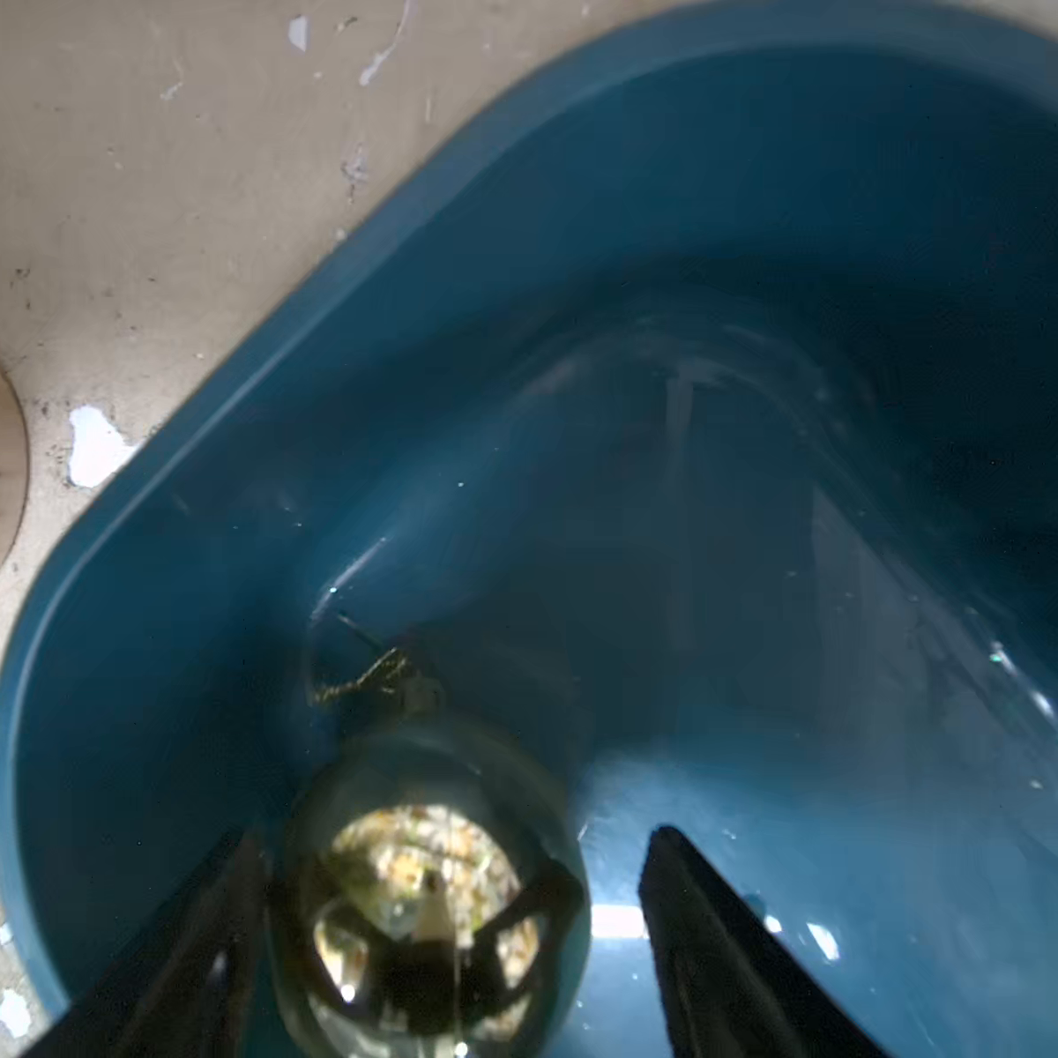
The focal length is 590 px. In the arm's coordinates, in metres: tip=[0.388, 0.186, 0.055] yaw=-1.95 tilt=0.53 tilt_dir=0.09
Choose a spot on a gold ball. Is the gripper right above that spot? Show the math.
Gold ball: at (427, 908)
Where the gripper would land: (453, 866)
Gap right in the image ~ -0.001 m
Gap up in the image ~ 0.000 m
Image right, in the arm's axes = (cos(yaw), sin(yaw)) = (cos(-1.95), sin(-1.95)) = (-0.370, -0.929)
Image up, in the arm's axes = (-sin(yaw), cos(yaw)) = (0.929, -0.370)
Move = gap right * image right + gap up * image up = -0.001 * (-0.370, -0.929) + 0.000 * (0.929, -0.370) = (0.000, 0.001) m
Target = tip + move = (0.388, 0.186) + (0.000, 0.001) = (0.388, 0.187) m
Length of the move = sqrt(0.000**2 + 0.001**2) = 0.001 m
Lined up (within 0.02 m)? 0.001 < 0.02, so yes
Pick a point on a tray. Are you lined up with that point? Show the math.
Tray: at (248, 441)
Where the gripper would land: (453, 866)
Gap right in the image ~ -0.027 m
Gap up in the image ~ 0.061 m
Image right, in the arm's axes = (cos(yaw), sin(yaw)) = (cos(-1.95), sin(-1.95)) = (-0.370, -0.929)
Image up, in the arm's axes = (-sin(yaw), cos(yaw)) = (0.929, -0.370)
Move = gap right * image right + gap up * image up = -0.027 * (-0.370, -0.929) + 0.061 * (0.929, -0.370) = (0.067, 0.003) m
Target = tip + move = (0.388, 0.186) + (0.067, 0.003) = (0.455, 0.189) m
Length of the move = sqrt(0.067**2 + 0.003**2) = 0.067 m
Lined up (within 0.02 m)? 0.067 >= 0.02, so no
